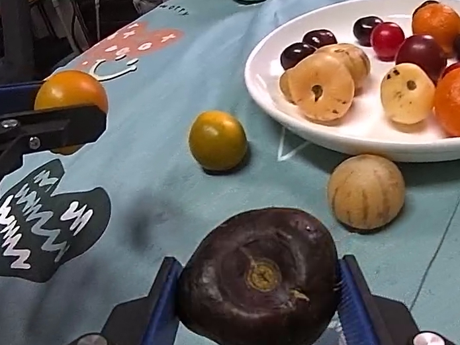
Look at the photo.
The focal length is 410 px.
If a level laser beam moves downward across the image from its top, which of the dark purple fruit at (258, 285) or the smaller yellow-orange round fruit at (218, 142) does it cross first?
the smaller yellow-orange round fruit
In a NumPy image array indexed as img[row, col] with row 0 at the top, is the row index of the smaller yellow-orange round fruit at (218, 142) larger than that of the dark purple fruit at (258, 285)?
no
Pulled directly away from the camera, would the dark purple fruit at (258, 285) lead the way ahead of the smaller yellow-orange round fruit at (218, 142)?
no
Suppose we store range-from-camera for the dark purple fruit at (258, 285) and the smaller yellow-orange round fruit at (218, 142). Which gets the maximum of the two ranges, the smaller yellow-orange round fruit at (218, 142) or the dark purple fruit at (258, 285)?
the smaller yellow-orange round fruit
